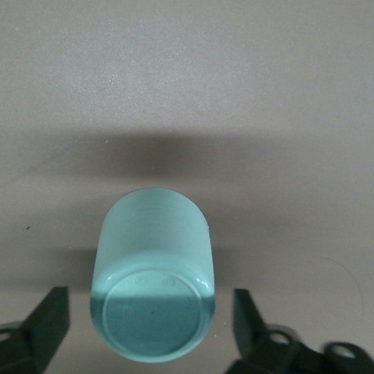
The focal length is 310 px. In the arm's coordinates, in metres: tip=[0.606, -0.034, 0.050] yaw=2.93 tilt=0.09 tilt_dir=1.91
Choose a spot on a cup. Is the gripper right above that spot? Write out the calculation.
Cup: pixel (154, 258)
Where the gripper would land: (153, 298)
Gap right in the image ≈ 0.002 m
Gap up in the image ≈ 0.035 m
Image right, in the arm's axes = (cos(yaw), sin(yaw)) = (cos(2.93), sin(2.93)) = (-0.978, 0.210)
Image up, in the arm's axes = (-sin(yaw), cos(yaw)) = (-0.210, -0.978)
Move = gap right * image right + gap up * image up = 0.002 * (-0.978, 0.210) + 0.035 * (-0.210, -0.978) = (-0.009, -0.034) m
Target = tip + move = (0.606, -0.034) + (-0.009, -0.034) = (0.597, -0.068) m
Length of the move = sqrt((-0.009)^2 + (-0.034)^2) = 0.035 m
Lined up (within 0.02 m)? 0.035 >= 0.02, so no
